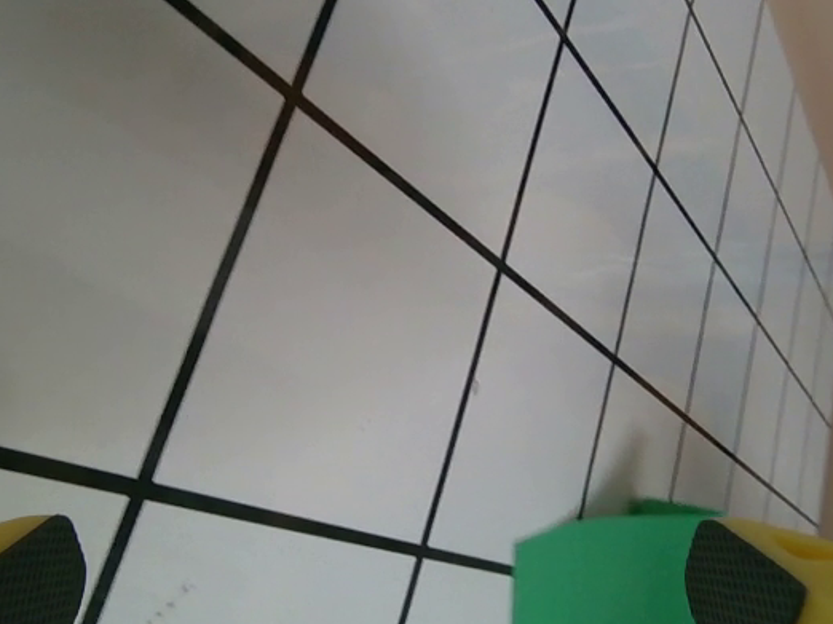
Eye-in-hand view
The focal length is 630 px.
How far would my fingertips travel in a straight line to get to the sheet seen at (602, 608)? 210 mm
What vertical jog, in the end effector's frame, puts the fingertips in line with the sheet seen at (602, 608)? down: 153 mm
